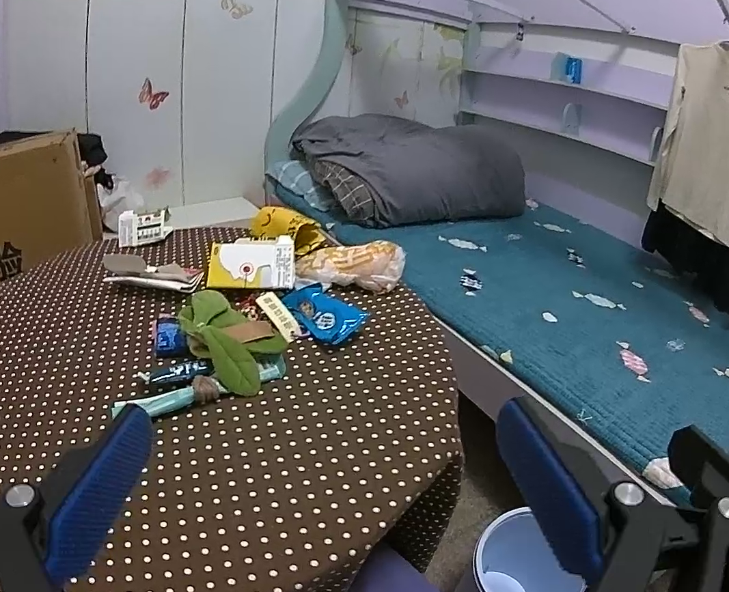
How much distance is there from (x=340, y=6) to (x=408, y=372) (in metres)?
1.842

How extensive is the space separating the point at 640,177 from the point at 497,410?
1.329 meters

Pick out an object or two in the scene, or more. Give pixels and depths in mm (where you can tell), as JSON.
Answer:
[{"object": "brown polka-dot cloth", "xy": [217, 479], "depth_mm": 247}, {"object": "cardboard box", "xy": [5, 213], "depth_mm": 726}, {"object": "blue snack wrapper", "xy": [324, 317], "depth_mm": 411}, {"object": "crumpled plastic bag", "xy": [354, 264], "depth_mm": 473}, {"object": "yellow bag", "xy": [285, 228]}]

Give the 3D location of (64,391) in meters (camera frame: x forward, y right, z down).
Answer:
(0.287, -0.255, 0.085)

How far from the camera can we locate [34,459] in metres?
0.221

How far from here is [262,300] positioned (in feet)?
1.331

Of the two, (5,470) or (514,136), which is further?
(514,136)

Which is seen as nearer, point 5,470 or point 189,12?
point 5,470

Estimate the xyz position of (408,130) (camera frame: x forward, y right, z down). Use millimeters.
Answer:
(1807, 213, -752)

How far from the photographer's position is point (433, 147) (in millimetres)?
1541

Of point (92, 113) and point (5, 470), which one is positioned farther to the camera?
point (92, 113)

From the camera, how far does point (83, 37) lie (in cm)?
110.3

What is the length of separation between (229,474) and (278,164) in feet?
5.595

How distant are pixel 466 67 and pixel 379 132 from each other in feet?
2.824

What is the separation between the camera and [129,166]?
146.4cm

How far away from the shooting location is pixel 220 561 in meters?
0.195

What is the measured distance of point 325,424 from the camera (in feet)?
1.001

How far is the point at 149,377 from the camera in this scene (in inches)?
12.11
